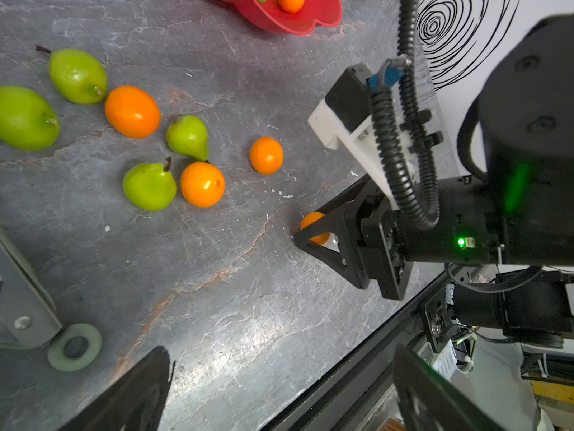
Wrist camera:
fingertips → the red scalloped fruit bowl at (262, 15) (centimeters): 26.0
